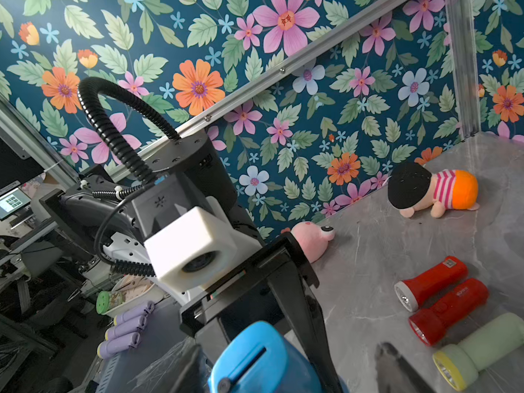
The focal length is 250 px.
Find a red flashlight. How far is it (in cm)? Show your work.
Pixel: (431, 321)
Edge pixels: (416, 334), (486, 287)
Apparent size = √((486 − 416)² + (334 − 287)²) = 84 px
True size ≈ 12.4 cm
Depth = focal length × true size ÷ apparent size = 250 × 12.4 ÷ 84 = 36.9 cm
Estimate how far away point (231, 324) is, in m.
0.170
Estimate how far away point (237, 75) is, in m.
0.575
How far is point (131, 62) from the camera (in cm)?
53.6
